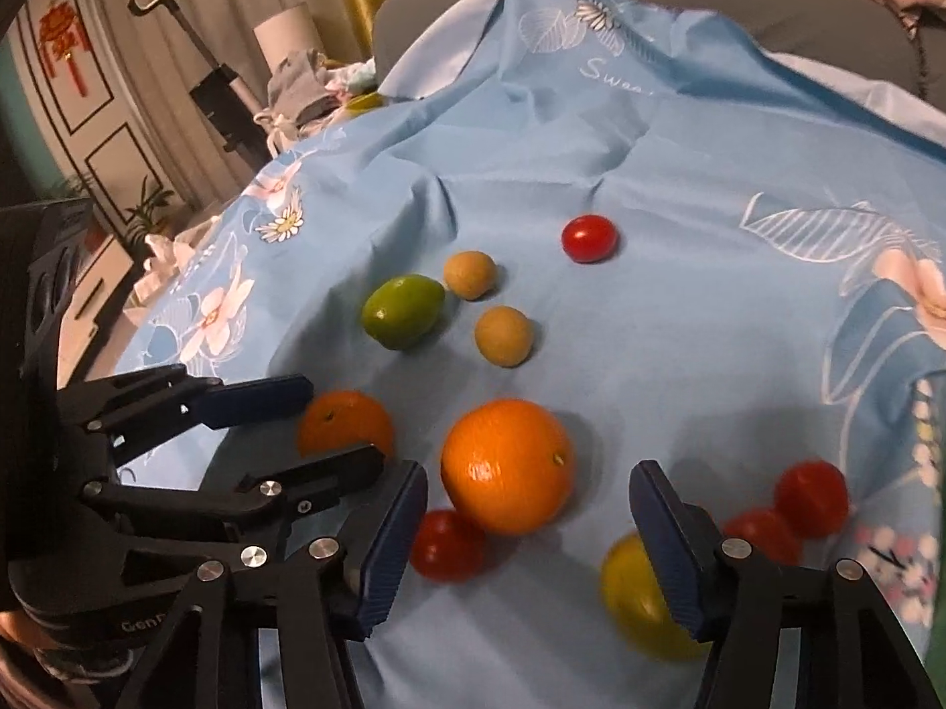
How wide does the green fruit @ (401, 310) measure, in cm? Round it. Digits only.
4
For the yellow-green fruit @ (502, 332), is its width over 6 cm? (Y/N)
N
